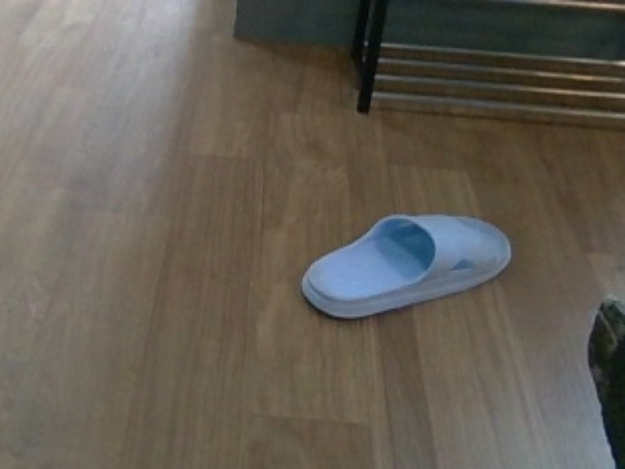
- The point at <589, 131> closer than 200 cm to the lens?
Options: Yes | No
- Yes
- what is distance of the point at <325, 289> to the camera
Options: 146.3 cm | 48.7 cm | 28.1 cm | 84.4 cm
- 84.4 cm
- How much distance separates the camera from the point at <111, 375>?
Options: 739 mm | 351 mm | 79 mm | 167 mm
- 739 mm
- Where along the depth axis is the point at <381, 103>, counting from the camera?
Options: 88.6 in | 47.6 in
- 47.6 in
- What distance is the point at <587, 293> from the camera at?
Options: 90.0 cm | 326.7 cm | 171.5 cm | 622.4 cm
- 90.0 cm
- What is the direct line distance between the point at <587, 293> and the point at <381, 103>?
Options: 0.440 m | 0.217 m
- 0.440 m
